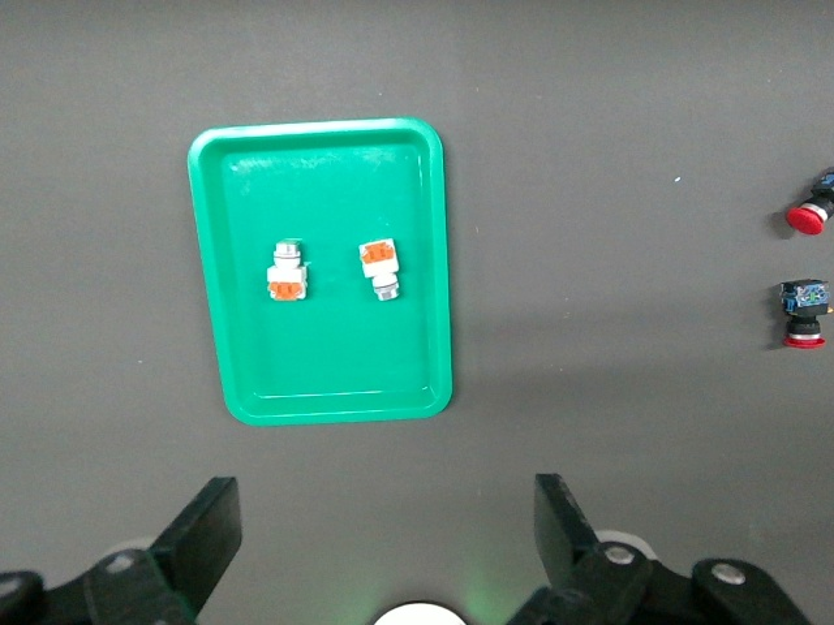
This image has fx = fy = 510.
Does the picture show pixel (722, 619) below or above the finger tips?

below

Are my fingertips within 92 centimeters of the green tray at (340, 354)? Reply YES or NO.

YES

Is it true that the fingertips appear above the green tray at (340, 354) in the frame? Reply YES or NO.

NO

